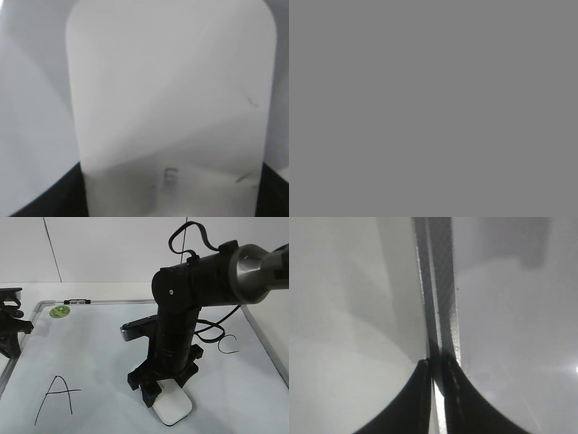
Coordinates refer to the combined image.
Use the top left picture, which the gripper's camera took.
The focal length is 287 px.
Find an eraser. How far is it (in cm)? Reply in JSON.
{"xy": [172, 101], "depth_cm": 8.7}
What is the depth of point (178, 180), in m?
0.096
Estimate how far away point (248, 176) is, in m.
0.095
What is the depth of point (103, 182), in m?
0.098
